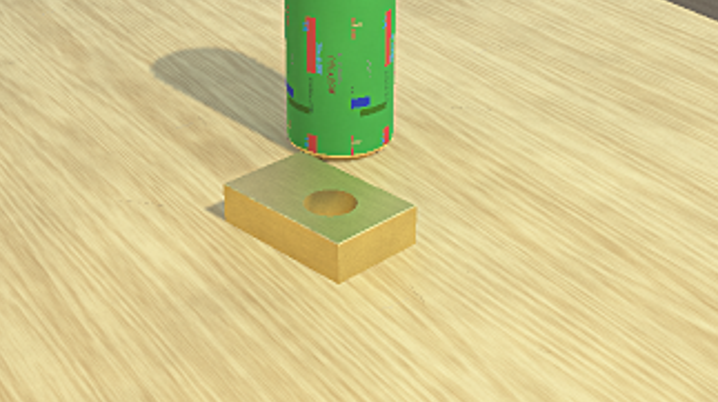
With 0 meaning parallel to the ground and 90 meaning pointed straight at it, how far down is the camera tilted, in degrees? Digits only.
29
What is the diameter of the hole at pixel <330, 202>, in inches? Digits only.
0.9
